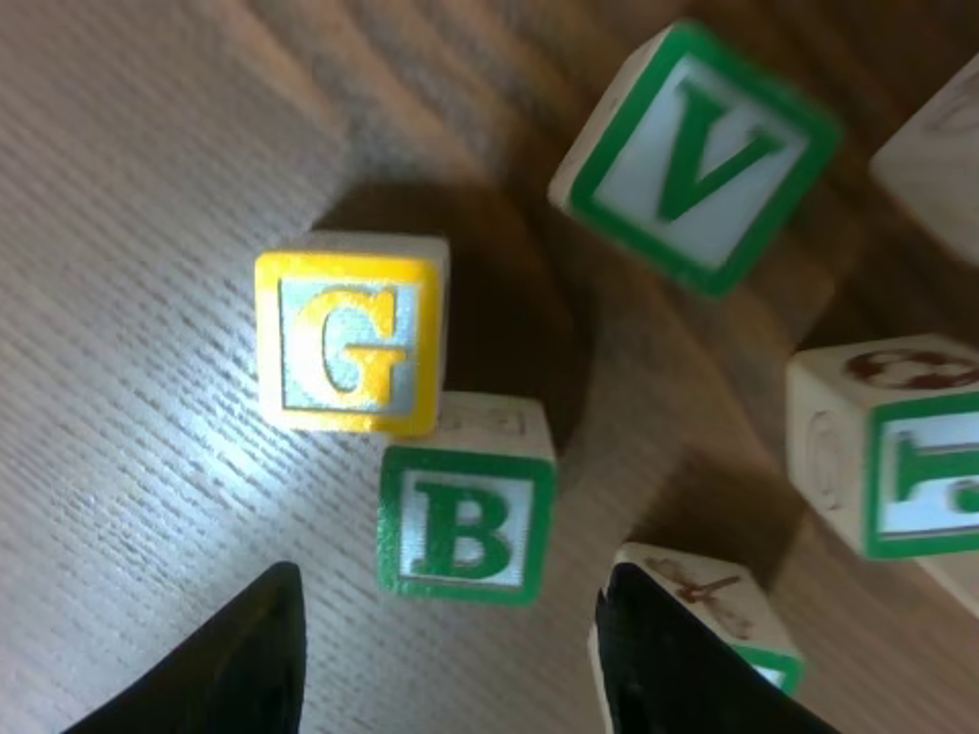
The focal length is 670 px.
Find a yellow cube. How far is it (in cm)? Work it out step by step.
Location: (349, 286)
Opposite edges: (258, 328), (444, 337)
Span in pixels = sqrt((444 - 258)^2 + (337 - 328)^2) = 186 px
Actual span ≈ 3.0 cm
Distance from the camera = focal length * actual span / span in pixels = 670 * 3.0 / 186 = 10.8 cm
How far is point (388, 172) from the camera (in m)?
0.130
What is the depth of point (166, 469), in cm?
15.2
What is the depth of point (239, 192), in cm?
13.3
